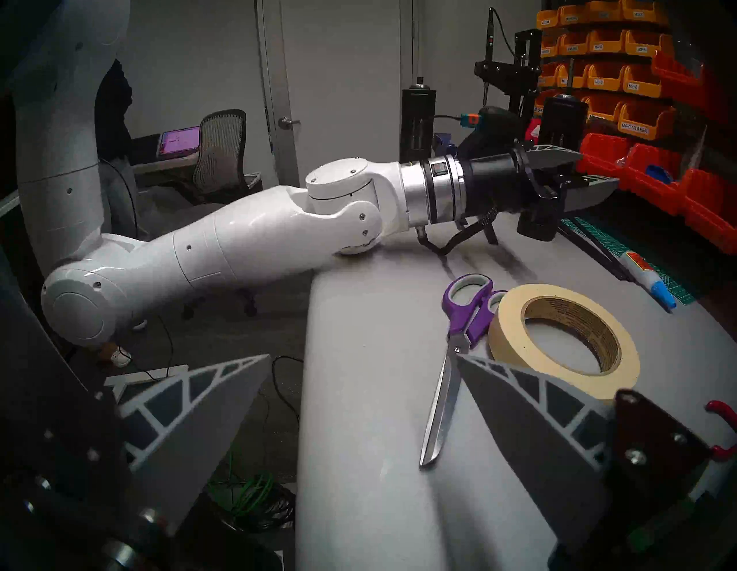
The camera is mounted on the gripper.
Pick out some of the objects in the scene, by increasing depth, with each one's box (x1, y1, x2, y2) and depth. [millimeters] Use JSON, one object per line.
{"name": "masking tape roll", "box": [488, 284, 640, 399], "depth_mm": 186}
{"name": "purple-handled scissors", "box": [420, 274, 506, 468], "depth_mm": 243}
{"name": "red plastic bin", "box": [577, 133, 631, 178], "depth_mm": 405}
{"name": "orange plastic bin", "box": [558, 32, 588, 56], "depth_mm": 462}
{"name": "orange plastic bin", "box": [556, 61, 590, 89], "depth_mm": 484}
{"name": "orange plastic bin", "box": [538, 62, 559, 88], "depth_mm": 571}
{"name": "mesh office chair", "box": [192, 109, 261, 204], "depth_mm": 1522}
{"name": "white door", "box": [259, 0, 411, 186], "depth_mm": 1855}

